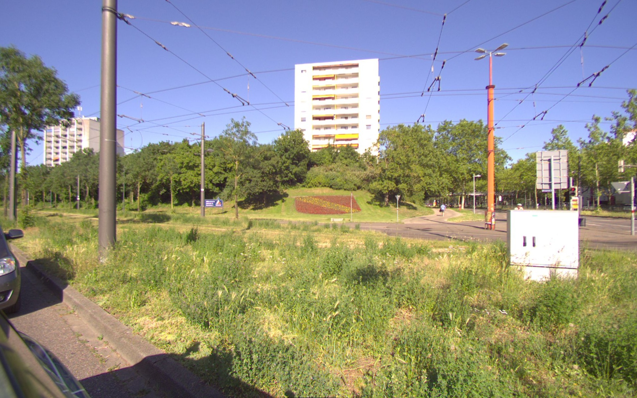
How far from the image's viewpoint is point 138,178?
37918 millimetres

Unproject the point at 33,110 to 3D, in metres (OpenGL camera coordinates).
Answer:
(-12.95, 3.92, -15.29)

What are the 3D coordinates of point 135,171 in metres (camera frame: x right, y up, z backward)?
(-19.74, 2.85, -36.65)

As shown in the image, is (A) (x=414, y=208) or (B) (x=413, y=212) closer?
(B) (x=413, y=212)

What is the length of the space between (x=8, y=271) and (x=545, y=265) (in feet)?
29.0

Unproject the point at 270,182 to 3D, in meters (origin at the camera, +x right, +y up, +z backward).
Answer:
(-5.72, 1.92, -44.06)

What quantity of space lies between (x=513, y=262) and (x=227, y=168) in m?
52.9

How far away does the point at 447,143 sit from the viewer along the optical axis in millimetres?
70973

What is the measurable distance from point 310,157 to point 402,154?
16.3 metres

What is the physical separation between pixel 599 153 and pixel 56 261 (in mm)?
57070

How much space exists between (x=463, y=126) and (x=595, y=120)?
2670 centimetres

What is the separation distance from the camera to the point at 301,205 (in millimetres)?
47027

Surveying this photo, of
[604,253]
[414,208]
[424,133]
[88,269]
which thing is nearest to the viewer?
[88,269]

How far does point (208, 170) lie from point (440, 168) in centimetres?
4742

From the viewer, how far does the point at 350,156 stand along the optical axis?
6291 cm

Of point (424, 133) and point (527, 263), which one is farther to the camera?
point (424, 133)

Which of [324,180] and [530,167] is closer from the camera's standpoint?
[324,180]

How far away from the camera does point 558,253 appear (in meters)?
6.35

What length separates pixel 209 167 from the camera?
54.1 metres

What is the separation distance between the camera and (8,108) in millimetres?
14262

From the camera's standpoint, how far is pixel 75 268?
6.37 m

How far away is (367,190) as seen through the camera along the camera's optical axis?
5290cm

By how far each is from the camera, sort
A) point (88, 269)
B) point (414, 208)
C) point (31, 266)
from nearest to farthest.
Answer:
point (88, 269) < point (31, 266) < point (414, 208)
